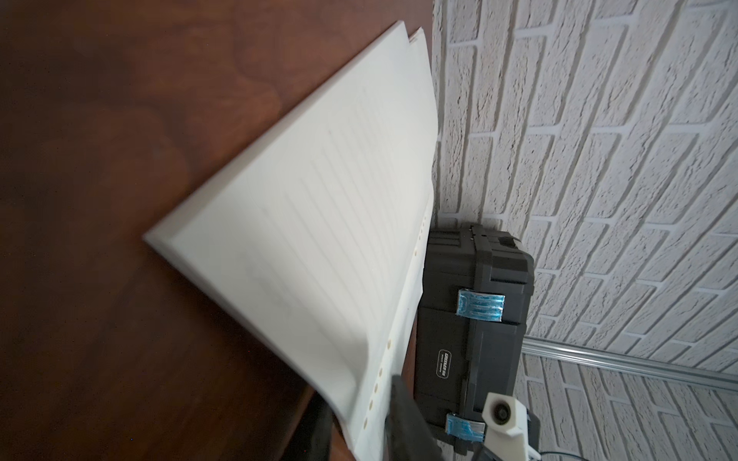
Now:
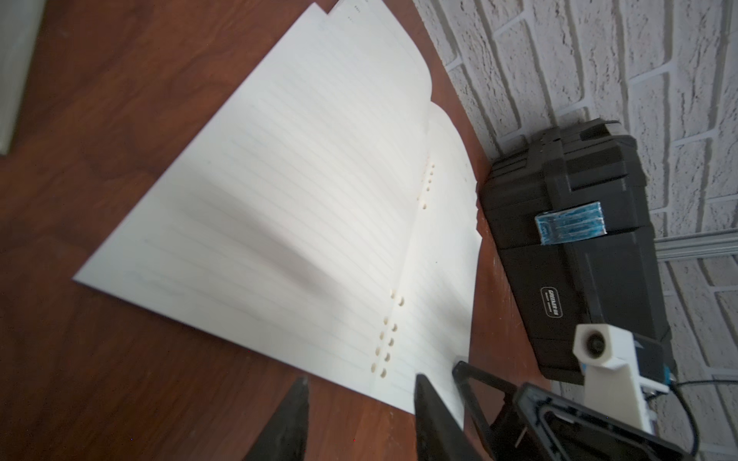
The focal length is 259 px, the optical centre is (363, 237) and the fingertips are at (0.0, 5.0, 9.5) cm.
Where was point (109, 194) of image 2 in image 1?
[239, 96]
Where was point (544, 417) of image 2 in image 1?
out of view
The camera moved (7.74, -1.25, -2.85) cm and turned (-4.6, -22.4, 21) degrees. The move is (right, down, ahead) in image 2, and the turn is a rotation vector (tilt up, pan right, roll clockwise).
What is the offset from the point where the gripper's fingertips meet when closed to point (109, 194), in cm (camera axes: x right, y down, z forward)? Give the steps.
Same point in image 1: (239, 96)
Lens distortion: small
Corrected for the turn = (239, 96) rotated by (4.6, 22.4, -21) degrees = (304, 121)
Disparity in x = 304 - 109 = 195 px
Pixels from centre = 304 - 363 = -59 px
Depth = (focal length * move right - pixels from centre * move ahead) / disparity = (259 * 7.74 - (-59) * (-2.85)) / 195 = (2004.66 - 168.15) / 195 = 1836.51 / 195 = 9.4 cm
Right of the camera = (x - centre x) * depth / focal length = (109 - 363) * 9.4 / 259 = -9.2 cm
Down from the camera = (y - centre y) * depth / focal length = (194 - 237) * 9.4 / 259 = -1.6 cm
Offset = (right, down, depth) - fingertips = (-9.2, -1.6, 9.4) - (0.0, 5.0, 9.5) = (-9.2, -6.6, -0.1) cm
Between the fingers? no
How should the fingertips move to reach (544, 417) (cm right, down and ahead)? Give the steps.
Same point in image 1: out of view, so can't triangulate
Depth: about 16.3 cm
Right of the camera: about 11.5 cm
Down from the camera: about 10.7 cm
Offset = (right, down, depth) - fingertips = (11.5, 10.7, 16.3) - (0.0, 5.0, 9.5) = (11.5, 5.7, 6.8) cm
Between the fingers? no
